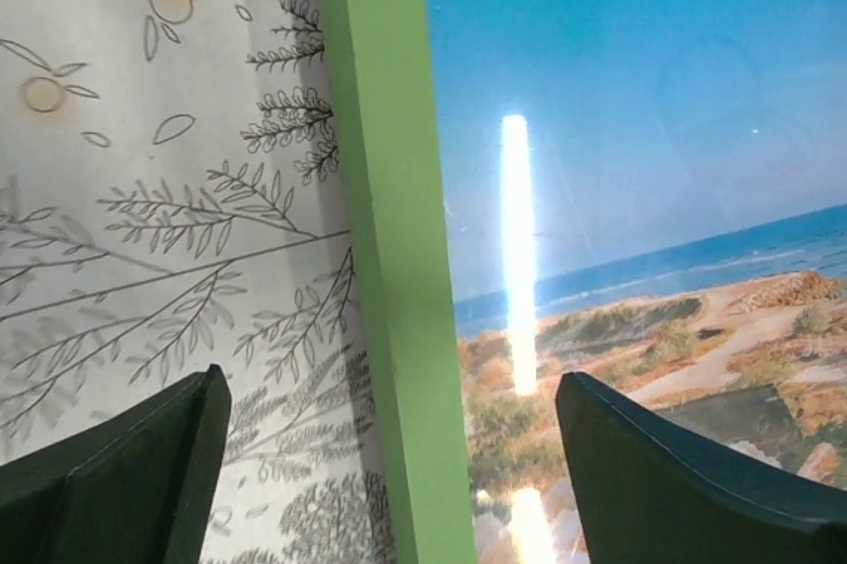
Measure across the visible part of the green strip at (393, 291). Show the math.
Actual span ≈ 2.4 cm
Edges: (362, 294), (449, 286)
Span in pixels = √((449 - 362)² + (294 - 286)²) = 87 px
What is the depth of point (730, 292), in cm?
24.8
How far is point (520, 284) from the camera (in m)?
0.209
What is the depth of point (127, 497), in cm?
9.6
